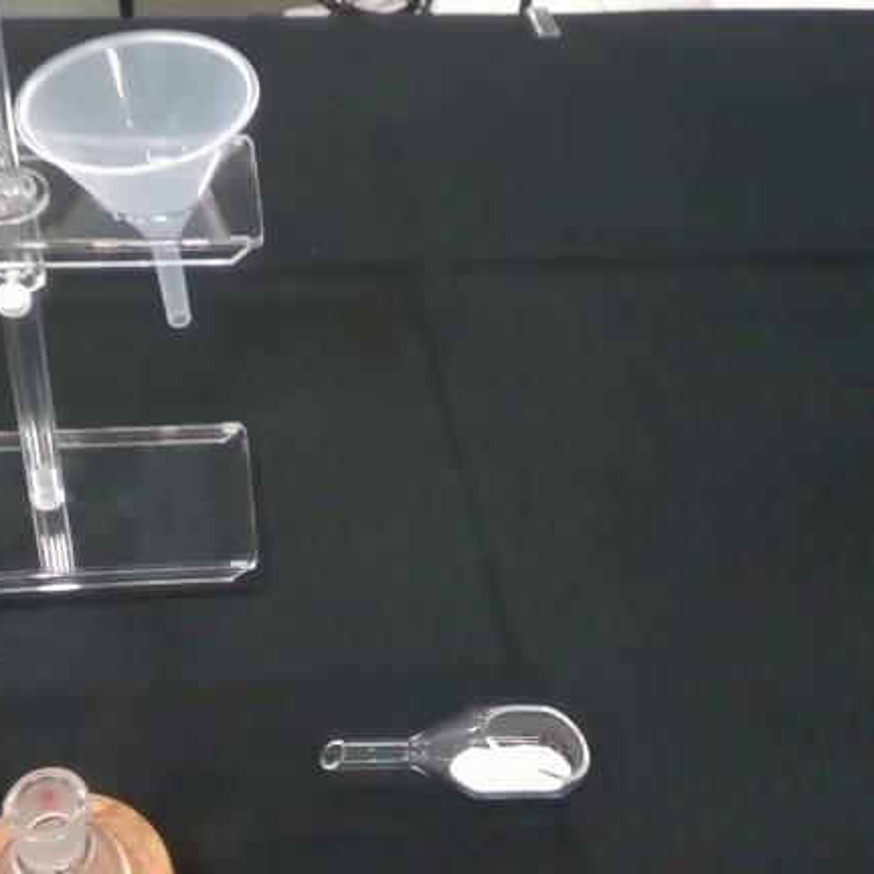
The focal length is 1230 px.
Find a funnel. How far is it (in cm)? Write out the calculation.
Location: (138, 114)
Opposite edges: (102, 204), (255, 81)
Span in the image = √((255 - 102)² + (204 - 81)²) = 196 px
Real span ≈ 7.1 cm
Distance from the camera = focal length × real span / span in the image = 1230 × 7.1 / 196 = 44.6 cm
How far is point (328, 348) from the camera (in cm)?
69.3
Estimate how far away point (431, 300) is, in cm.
72.8
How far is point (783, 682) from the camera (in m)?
0.544
